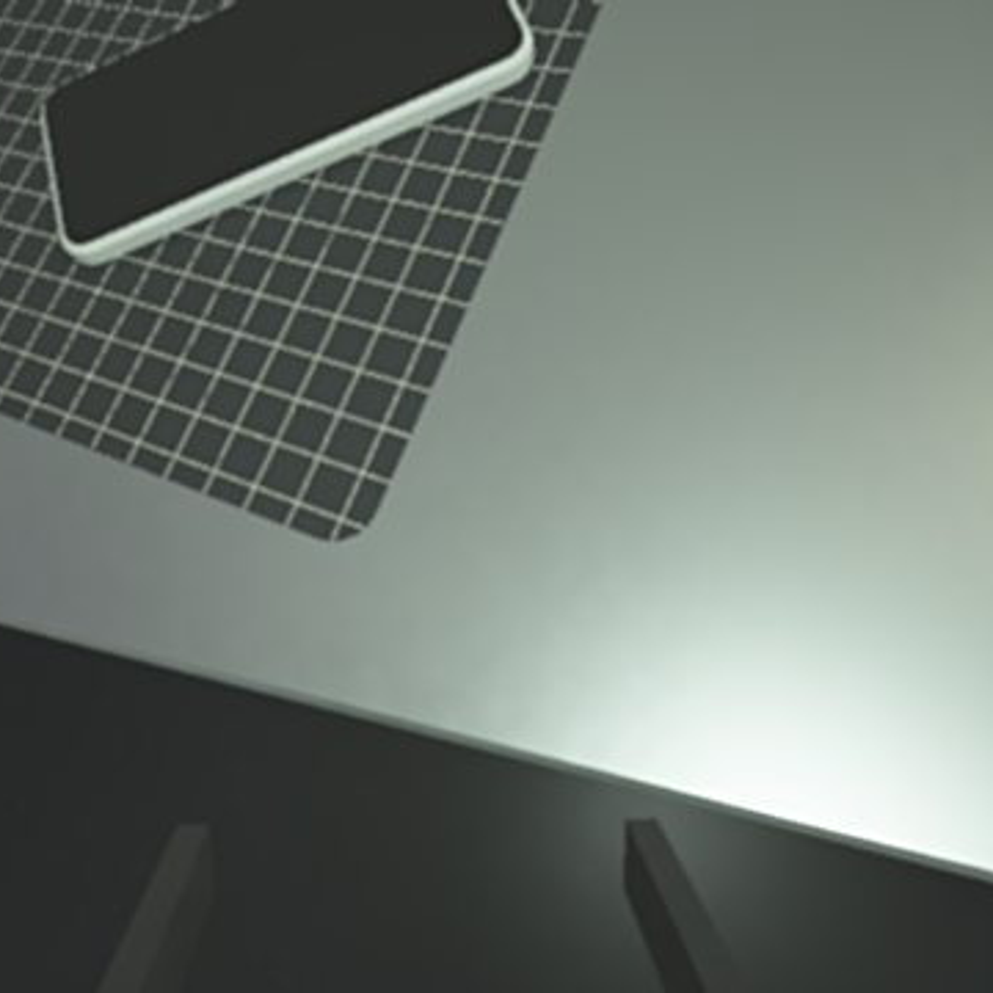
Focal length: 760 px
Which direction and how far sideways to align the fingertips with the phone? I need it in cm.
About 4.6 centimeters to the left, I think.
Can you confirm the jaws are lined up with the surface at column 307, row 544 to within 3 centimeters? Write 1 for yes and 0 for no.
0
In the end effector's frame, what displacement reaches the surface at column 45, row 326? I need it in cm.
It's 11.1 centimeters to the left, 10.2 centimeters up and 10.3 centimeters forward.
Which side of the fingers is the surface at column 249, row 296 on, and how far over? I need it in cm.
4.7 centimeters to the left, roughly.
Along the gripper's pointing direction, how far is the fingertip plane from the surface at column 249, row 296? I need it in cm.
9.1 centimeters forward.
